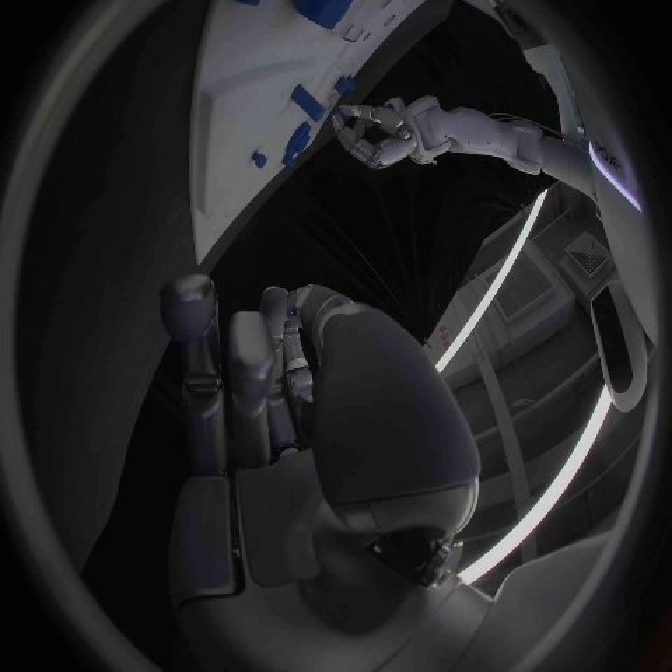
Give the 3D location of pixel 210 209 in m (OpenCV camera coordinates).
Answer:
(-0.121, -0.101, 0.151)

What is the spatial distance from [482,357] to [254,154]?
259.0cm

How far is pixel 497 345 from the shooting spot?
6.278 ft

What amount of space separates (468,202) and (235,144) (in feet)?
4.36

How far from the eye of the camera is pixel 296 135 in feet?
0.80

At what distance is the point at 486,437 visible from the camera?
5.515ft

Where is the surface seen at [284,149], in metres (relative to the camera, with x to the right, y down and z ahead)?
(-0.079, -0.256, 0.259)

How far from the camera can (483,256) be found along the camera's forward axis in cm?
258.3

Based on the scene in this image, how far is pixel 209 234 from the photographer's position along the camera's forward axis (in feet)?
0.69

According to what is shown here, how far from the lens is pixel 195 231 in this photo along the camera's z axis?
17.1cm

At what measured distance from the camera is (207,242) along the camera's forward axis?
222mm

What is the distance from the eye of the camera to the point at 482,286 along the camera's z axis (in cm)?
242.9

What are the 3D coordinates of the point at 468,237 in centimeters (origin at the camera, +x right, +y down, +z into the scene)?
(95.0, -54.4, 103.6)

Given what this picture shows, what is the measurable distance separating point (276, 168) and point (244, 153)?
188 millimetres

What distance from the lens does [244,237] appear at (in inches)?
16.77
